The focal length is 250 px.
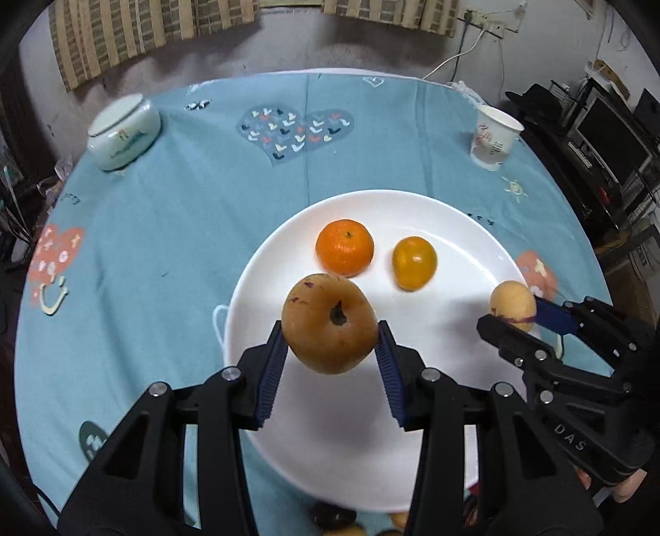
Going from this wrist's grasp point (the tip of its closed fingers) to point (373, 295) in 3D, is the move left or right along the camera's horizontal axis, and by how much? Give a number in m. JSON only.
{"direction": "right", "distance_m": 0.035}

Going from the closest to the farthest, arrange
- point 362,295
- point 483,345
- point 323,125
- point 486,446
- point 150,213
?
point 486,446 → point 362,295 → point 483,345 → point 150,213 → point 323,125

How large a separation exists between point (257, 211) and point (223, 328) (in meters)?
0.117

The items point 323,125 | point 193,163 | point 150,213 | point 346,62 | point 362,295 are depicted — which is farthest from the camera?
point 346,62

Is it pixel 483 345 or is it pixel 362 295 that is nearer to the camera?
pixel 362 295

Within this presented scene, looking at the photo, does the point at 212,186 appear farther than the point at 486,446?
Yes

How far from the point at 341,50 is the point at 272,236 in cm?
92.2

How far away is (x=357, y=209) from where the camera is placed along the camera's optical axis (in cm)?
21.3

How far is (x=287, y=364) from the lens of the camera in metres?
0.170

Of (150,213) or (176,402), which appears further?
(150,213)

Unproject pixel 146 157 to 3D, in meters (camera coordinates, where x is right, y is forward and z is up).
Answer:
(-0.270, 0.279, 0.153)

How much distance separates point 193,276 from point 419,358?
19.6 cm

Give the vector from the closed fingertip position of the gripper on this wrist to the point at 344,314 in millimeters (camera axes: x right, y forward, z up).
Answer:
(6, -25, 12)

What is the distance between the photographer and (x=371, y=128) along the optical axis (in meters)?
0.320

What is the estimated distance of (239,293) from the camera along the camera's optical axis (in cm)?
16.4

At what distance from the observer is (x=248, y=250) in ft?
0.718

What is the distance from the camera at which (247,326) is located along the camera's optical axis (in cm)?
16.2

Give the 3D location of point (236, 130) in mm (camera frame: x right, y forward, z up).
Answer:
(-128, 301, 181)

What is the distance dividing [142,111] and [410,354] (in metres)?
0.436

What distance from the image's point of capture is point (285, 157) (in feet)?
0.927

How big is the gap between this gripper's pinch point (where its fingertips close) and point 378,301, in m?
0.078

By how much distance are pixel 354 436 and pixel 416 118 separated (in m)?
0.429

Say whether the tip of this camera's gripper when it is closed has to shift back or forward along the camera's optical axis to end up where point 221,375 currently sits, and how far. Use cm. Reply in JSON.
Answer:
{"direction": "back", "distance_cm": 5.9}

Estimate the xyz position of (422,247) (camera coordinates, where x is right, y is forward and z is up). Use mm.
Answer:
(70, 184, 11)

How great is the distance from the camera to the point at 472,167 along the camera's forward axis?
0.298 m

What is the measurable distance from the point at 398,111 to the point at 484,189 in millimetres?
189

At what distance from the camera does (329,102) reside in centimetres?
34.4
